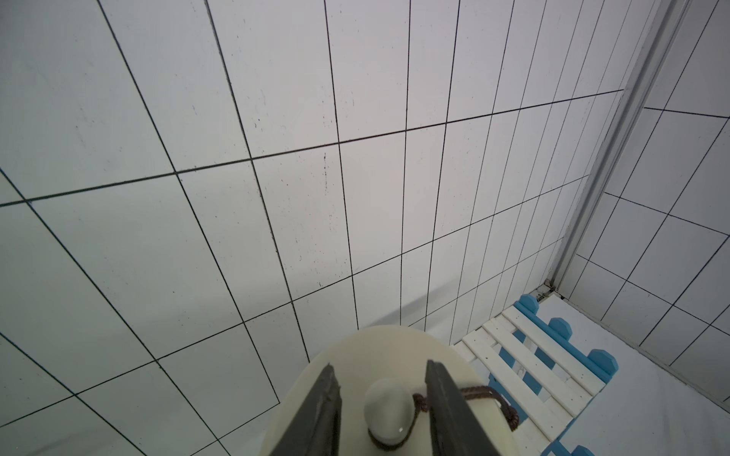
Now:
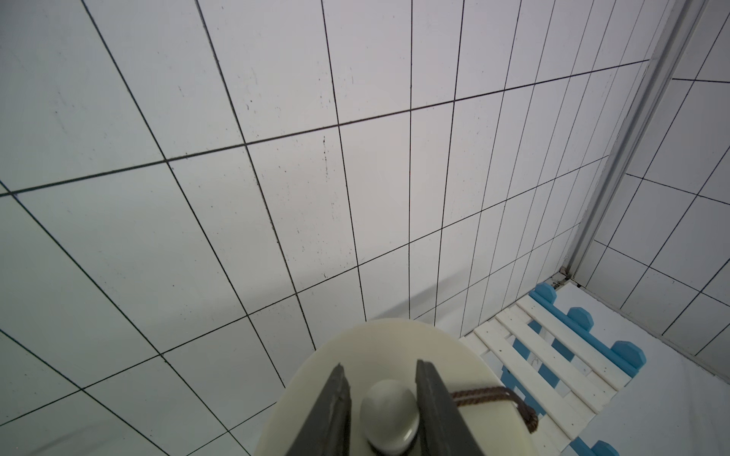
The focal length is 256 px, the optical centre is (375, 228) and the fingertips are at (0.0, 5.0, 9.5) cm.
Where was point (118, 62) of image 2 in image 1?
[138, 82]
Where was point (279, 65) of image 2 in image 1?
[286, 88]
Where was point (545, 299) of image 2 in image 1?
[529, 310]
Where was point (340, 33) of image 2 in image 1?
[344, 59]
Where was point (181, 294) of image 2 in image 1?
[180, 301]
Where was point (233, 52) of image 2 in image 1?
[245, 75]
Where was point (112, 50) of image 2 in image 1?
[134, 72]
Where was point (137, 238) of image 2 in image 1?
[142, 245]
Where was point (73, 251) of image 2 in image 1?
[79, 256]
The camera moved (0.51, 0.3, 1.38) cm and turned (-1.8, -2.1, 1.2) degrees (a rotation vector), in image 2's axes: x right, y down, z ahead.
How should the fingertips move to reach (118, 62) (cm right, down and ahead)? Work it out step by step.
In image 1: (138, 82)
Lens distortion: small
Corrected for the turn = (138, 82) rotated by (1.8, 2.1, -1.2) degrees = (148, 81)
Shift in x = 148 − 118 = 30 px
Pixels from centre = 148 − 375 = -227 px
Depth = (focal length × move right − pixels from centre × move ahead) / shift = (256 × 0.51 − (-227) × 1.38) / 30 = (130.56 − (-313.26)) / 30 = 443.82 / 30 = 14.8 cm
Right of the camera ≈ -14.9 cm
Down from the camera ≈ -9.0 cm
Offset = (right, down, depth) − fingertips = (-14.9, -9.0, 14.8) − (0.0, 5.0, 9.5) = (-14.9, -14.0, 5.3) cm
Between the fingers? no
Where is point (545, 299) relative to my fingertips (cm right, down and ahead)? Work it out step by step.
In image 1: (529, 310)
Lens distortion: small
Corrected for the turn = (529, 310) rotated by (1.8, 2.1, -1.2) degrees = (542, 300)
Shift in x = 542 − 545 = -3 px, too small to triangulate
Estimated depth ≈ 27.0 cm
Right of the camera ≈ 17.9 cm
Down from the camera ≈ 7.0 cm
Offset = (right, down, depth) − fingertips = (17.9, 7.0, 27.0) − (0.0, 5.0, 9.5) = (17.9, 2.0, 17.5) cm
Between the fingers? no
